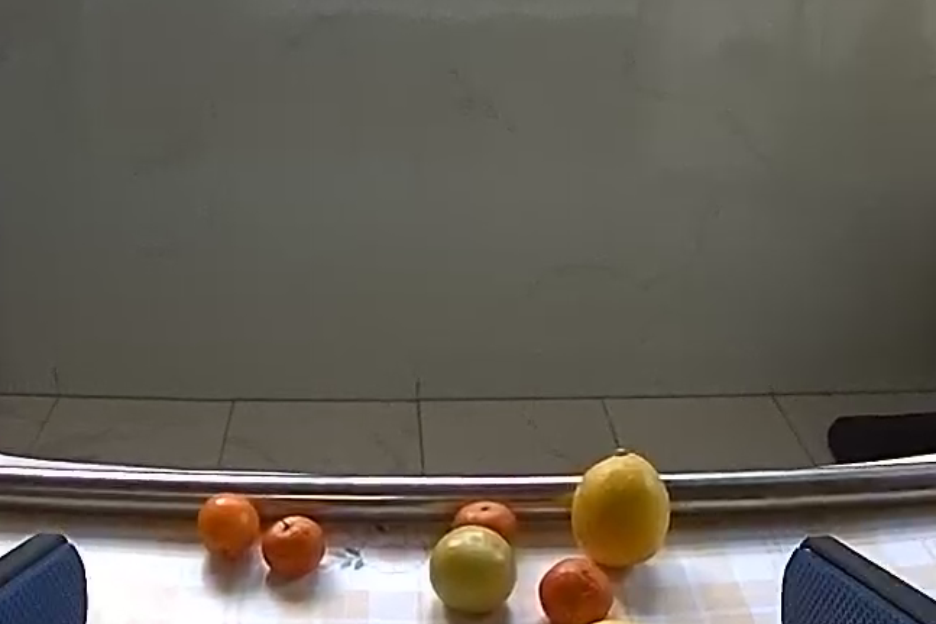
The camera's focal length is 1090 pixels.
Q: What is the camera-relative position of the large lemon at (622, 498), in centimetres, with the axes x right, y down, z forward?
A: (10.8, 11.6, 58.9)
